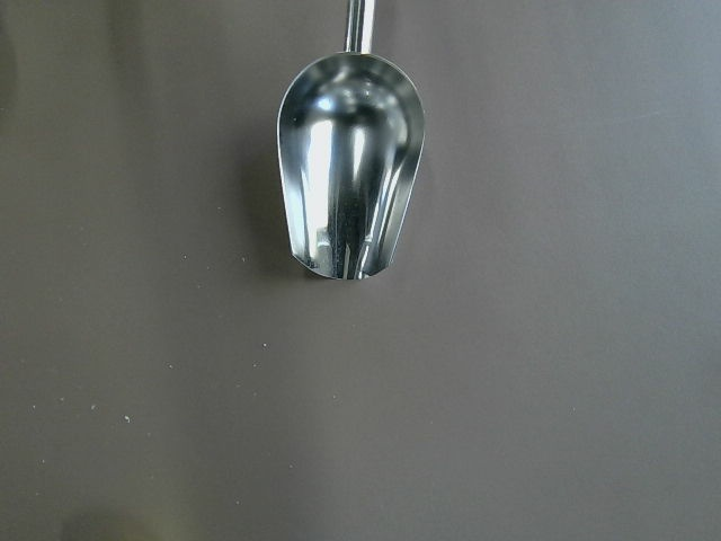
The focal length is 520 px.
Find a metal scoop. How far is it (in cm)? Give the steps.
Position in the image: (352, 112)
Edges: (278, 139), (423, 139)
Size in the image = 423 - 278 = 145 px
True size: about 9.5 cm
Depth = focal length * true size / size in the image = 520 * 9.5 / 145 = 34.1 cm
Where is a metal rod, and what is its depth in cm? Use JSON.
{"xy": [362, 42], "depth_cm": 33.7}
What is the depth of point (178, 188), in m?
0.39
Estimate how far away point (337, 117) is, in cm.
35.5
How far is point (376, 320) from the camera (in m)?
0.37
